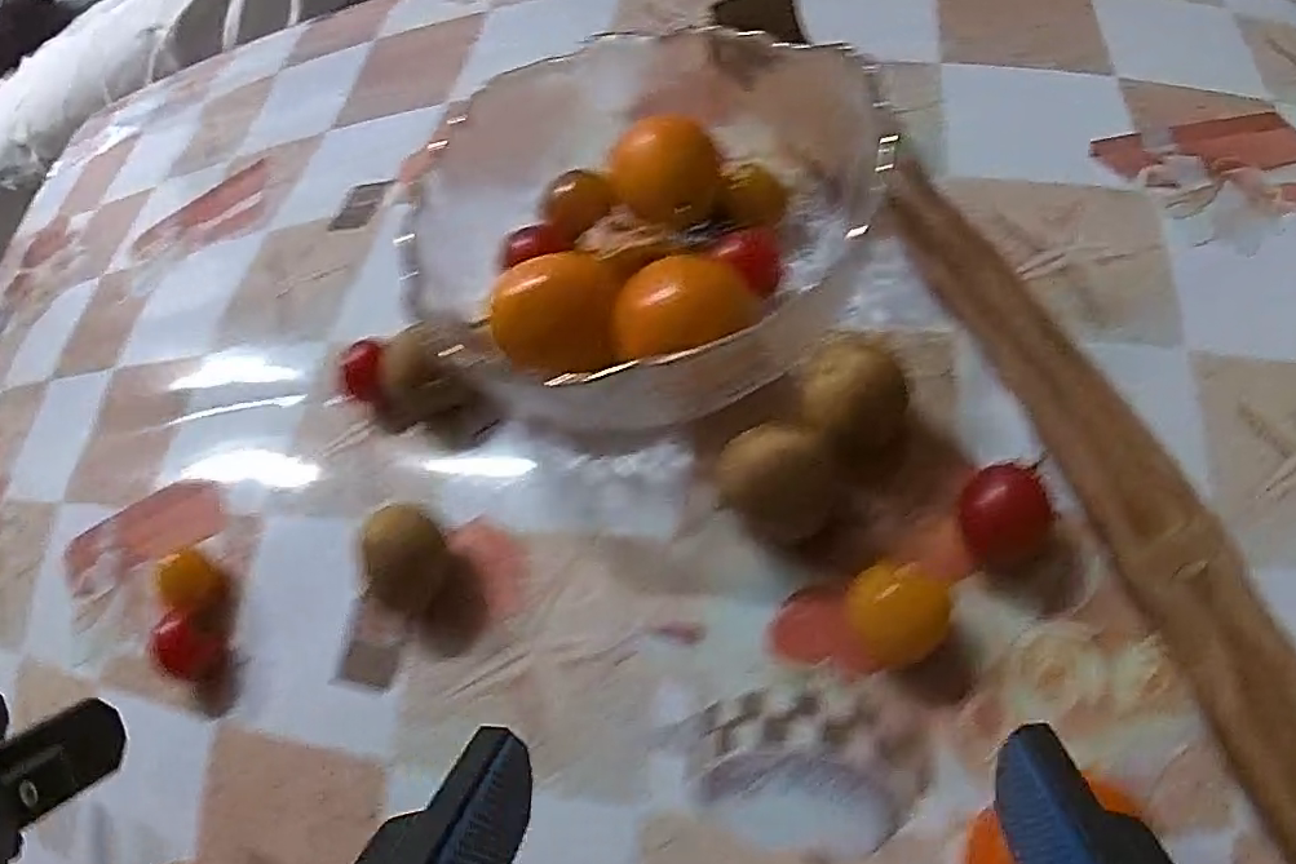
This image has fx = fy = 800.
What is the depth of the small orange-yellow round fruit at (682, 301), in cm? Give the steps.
True size ≈ 3.2 cm
Edges: (614, 319), (747, 286)
Apparent size = √((747 - 614)² + (319 - 286)²) = 137 px
Depth = focal length × true size / apparent size = 800 × 3.2 / 137 = 18.7 cm
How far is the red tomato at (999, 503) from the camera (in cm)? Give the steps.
True size ≈ 2.2 cm
Edges: (984, 467), (1025, 562)
Apparent size = √((1025 - 984)² + (562 - 467)²) = 103 px
Depth = focal length × true size / apparent size = 800 × 2.2 / 103 = 17.1 cm
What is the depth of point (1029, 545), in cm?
16.4
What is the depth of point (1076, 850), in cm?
8.6
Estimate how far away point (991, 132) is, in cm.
23.0
